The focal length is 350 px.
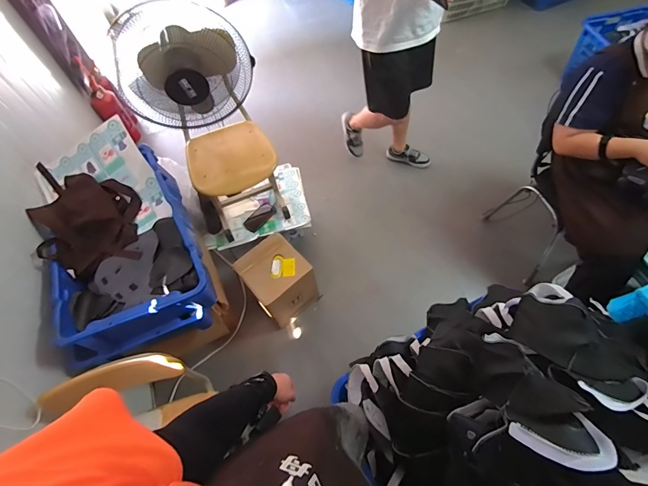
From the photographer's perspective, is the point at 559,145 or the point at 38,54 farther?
the point at 38,54

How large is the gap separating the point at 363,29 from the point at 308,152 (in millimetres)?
1197

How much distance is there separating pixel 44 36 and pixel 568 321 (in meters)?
2.525

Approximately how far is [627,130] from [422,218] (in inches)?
45.32

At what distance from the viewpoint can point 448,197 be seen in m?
2.085

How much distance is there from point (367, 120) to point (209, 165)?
2.718ft

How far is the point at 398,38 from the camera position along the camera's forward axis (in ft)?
4.429

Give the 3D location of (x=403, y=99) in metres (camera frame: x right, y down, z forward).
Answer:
(0.361, -0.659, 1.565)

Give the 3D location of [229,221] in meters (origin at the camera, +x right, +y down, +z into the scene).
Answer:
(-0.470, -0.110, 1.748)

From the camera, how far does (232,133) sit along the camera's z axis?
4.976 ft

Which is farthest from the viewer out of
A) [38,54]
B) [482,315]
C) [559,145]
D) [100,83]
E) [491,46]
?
[491,46]

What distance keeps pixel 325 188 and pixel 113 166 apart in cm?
132.2

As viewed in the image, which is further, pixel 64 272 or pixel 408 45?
pixel 408 45

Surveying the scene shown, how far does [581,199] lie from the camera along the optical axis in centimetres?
132.7

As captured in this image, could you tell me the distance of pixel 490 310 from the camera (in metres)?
1.084

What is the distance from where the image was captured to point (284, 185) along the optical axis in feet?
5.934

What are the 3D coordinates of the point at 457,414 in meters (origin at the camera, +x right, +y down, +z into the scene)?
(0.302, 0.385, 0.778)

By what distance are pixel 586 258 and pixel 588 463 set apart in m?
0.984

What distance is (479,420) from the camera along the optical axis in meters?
0.761

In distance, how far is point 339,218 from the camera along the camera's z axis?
7.265ft

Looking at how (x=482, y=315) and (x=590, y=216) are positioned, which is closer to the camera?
(x=482, y=315)

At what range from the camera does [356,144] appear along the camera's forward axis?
2043mm

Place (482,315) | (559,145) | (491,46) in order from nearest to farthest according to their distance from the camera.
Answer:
(482,315) < (559,145) < (491,46)
